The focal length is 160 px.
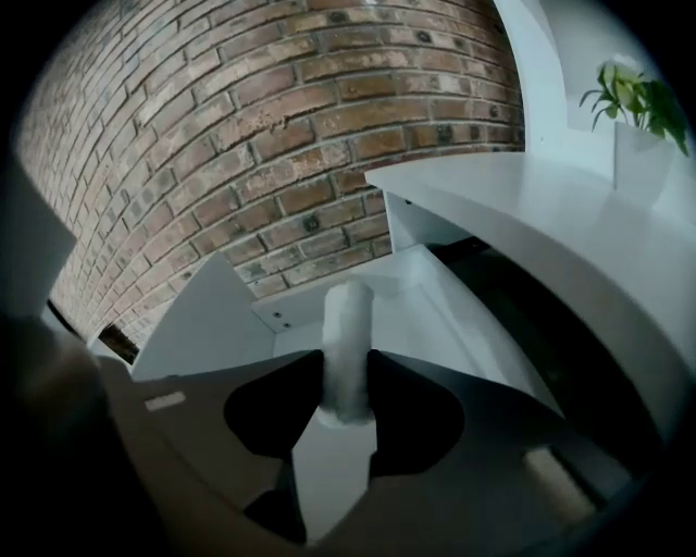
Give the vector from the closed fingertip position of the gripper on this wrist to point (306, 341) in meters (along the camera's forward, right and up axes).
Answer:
(0.160, -0.067, -0.063)

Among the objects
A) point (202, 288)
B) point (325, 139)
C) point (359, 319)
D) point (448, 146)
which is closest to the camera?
point (359, 319)

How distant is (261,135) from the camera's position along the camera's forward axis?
227mm

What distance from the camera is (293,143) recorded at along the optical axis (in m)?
0.249

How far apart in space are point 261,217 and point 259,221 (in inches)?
0.45

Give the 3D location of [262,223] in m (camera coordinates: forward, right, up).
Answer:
(0.327, -0.189, 0.111)

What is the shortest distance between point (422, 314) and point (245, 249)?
15.69 inches

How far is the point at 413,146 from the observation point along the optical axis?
0.283 m

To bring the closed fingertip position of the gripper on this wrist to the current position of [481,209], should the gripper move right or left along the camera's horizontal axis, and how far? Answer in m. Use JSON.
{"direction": "right", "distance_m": 0.064}

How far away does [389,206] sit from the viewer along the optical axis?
0.727ft

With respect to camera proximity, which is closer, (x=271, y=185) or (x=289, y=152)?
(x=289, y=152)

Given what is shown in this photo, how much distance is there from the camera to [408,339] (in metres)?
0.217

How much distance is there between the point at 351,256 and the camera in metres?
0.422

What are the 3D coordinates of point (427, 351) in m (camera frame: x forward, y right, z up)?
(0.195, 0.106, -0.104)

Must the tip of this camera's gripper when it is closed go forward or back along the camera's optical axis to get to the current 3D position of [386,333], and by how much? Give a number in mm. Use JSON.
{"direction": "forward", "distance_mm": 128}

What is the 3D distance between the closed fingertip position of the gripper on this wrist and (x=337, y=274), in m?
0.154

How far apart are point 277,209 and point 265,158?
4.14 inches

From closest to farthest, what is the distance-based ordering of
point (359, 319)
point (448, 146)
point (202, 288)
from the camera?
point (359, 319) < point (202, 288) < point (448, 146)

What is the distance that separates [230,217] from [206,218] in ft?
0.200

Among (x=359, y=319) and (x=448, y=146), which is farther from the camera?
(x=448, y=146)

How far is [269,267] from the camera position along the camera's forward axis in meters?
0.393

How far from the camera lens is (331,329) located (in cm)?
10.0

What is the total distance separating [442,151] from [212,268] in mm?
498

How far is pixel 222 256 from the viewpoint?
218mm

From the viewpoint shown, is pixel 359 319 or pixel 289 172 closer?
pixel 359 319

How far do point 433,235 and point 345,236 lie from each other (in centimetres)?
19.9

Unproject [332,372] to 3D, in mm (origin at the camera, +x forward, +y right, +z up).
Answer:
(93, -10, -62)
